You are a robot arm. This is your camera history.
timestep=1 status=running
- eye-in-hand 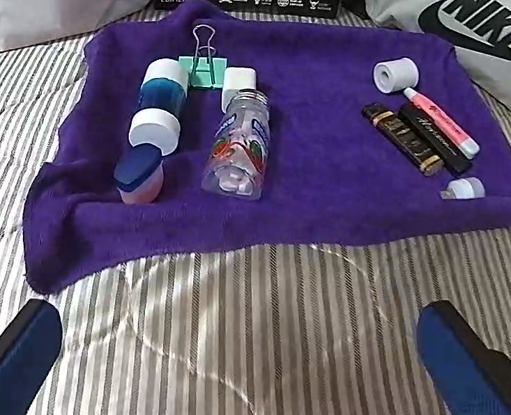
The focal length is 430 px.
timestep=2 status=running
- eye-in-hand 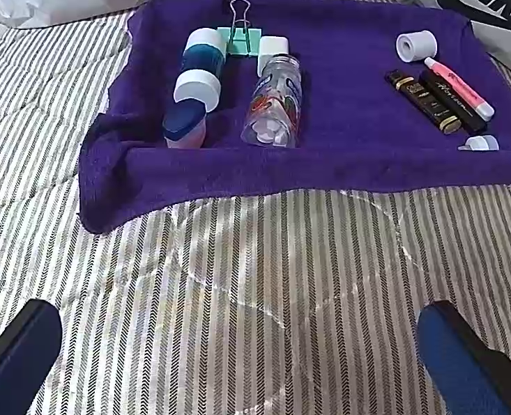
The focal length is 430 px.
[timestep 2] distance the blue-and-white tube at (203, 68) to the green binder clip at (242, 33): 0.077 meters.
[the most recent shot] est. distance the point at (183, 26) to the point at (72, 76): 0.118 meters.
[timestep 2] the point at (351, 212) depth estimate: 0.294 meters.
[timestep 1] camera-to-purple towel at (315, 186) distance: 0.302 meters.
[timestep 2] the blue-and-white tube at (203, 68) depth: 0.320 meters.
